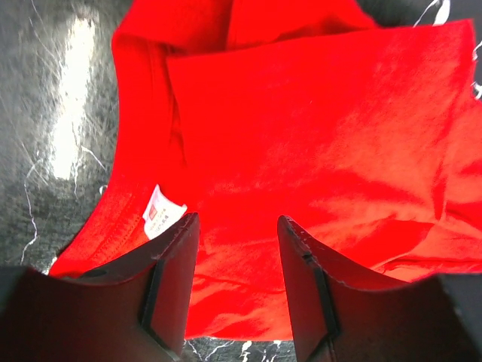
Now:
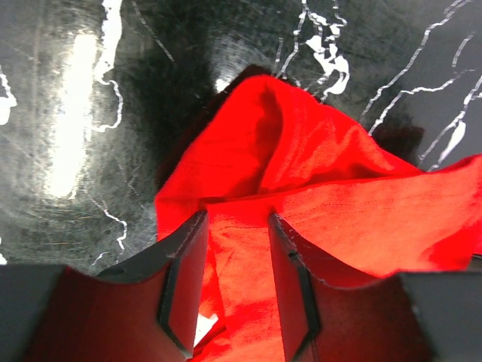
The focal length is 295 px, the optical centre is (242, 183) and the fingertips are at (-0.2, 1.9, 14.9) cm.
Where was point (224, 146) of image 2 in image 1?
out of view
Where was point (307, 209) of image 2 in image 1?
[280, 72]
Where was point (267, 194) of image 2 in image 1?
[237, 50]
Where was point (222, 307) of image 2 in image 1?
[195, 200]
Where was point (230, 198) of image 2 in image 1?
[195, 53]
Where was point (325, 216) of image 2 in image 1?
[300, 83]
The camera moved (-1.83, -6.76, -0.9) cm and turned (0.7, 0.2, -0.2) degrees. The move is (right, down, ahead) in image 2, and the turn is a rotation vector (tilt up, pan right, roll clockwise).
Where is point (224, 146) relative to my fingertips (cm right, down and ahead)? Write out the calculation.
Match in image 1: out of view, so can't triangulate
Depth by eye ~ 13.0 cm
Right of the camera = (x - centre x) * depth / focal length = (224 - 242) * 13.0 / 295 = -0.8 cm
Down from the camera = (y - centre y) * depth / focal length = (146 - 183) * 13.0 / 295 = -1.6 cm
Offset = (right, down, depth) - fingertips = (-0.8, -1.6, 13.0) - (-0.2, 1.9, 14.9) = (-0.6, -3.5, -1.9) cm
If I closed now, would that point be between the fingertips? no
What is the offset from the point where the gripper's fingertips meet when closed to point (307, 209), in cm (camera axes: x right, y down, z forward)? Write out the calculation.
Match in image 1: (280, 72)
Lens distortion: small
Corrected for the turn = (280, 72) rotated by (-0.7, -0.2, 0.2) degrees = (279, 76)
Parallax in y = 76 - 209 = -133 px
Pixels from centre = 76 - 183 = -107 px
Depth = (focal length * move down - pixels from centre * move ahead) / parallax = (295 * (-6.76) - (-107) * (-0.9)) / (-133) = (-1994.2 - 96.3) / (-133) = -2090.5 / (-133) = 15.7 cm
Right of the camera = (x - centre x) * depth / focal length = (307 - 242) * 15.7 / 295 = 3.5 cm
Down from the camera = (y - centre y) * depth / focal length = (209 - 183) * 15.7 / 295 = 1.4 cm
Offset = (right, down, depth) - fingertips = (3.5, 1.4, 15.7) - (-0.2, 1.9, 14.9) = (3.7, -0.5, 0.8) cm
If I closed now, would that point be between the fingertips? maybe
